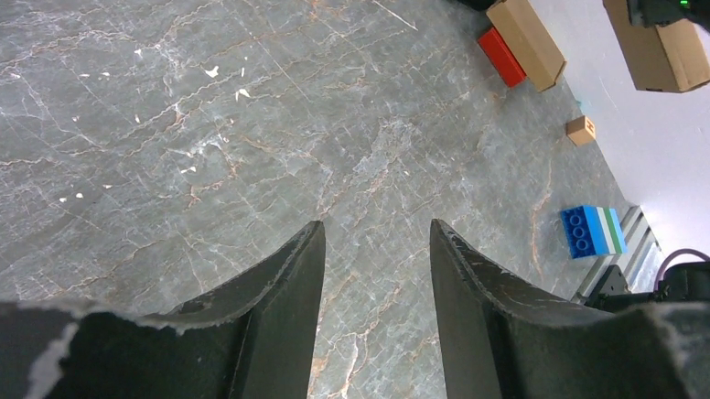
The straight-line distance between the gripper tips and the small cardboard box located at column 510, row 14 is 18 in.
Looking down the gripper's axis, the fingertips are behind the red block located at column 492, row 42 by 15 in.
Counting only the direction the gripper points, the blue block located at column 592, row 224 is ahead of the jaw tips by 8 in.
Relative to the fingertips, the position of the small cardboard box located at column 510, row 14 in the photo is higher.
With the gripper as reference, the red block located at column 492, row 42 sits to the right.
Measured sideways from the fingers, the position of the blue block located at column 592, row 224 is 11 in to the right.
